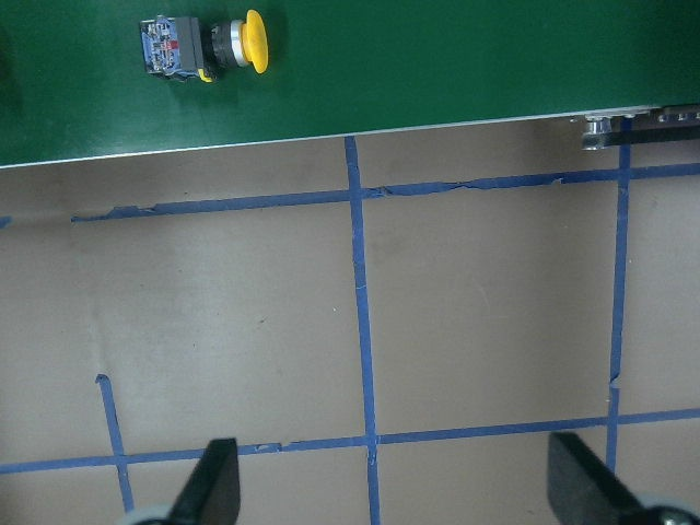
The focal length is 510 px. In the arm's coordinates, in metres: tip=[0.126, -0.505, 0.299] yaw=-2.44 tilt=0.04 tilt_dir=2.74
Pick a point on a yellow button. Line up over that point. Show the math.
Yellow button: at (202, 45)
Where the gripper would land: (359, 276)
Error right in the picture ≈ -0.104 m
Error up in the picture ≈ 0.176 m
Picture right, in the arm's axes = (cos(yaw), sin(yaw)) = (cos(-2.44), sin(-2.44)) = (-0.764, -0.645)
Picture up, in the arm's axes = (-sin(yaw), cos(yaw)) = (0.645, -0.764)
Move = error right × picture right + error up × picture up = -0.104 × (-0.764, -0.645) + 0.176 × (0.645, -0.764) = (0.193, -0.067) m
New position = tip + move = (0.126, -0.505) + (0.193, -0.067) = (0.319, -0.572) m
Length of the move = √(0.193² + (-0.067)²) = 0.204 m
Lined up before the move (within 0.02 m)? 0.204 ≥ 0.02, so no
